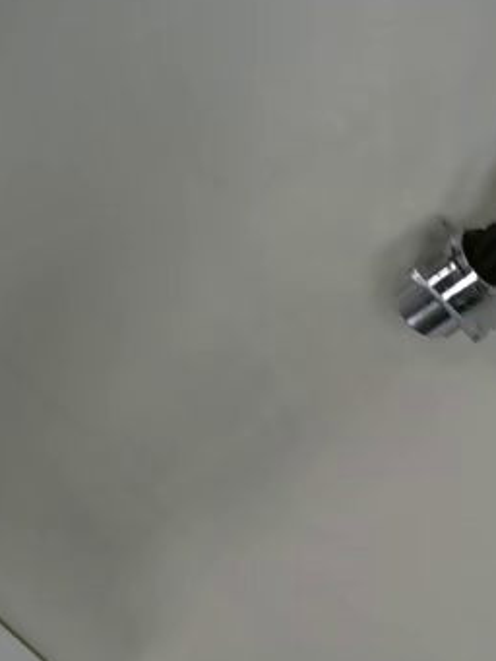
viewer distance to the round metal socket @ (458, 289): 10 inches
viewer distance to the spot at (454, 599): 11 inches
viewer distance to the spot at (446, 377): 10 inches
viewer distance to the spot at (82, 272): 12 inches
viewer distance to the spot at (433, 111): 9 inches
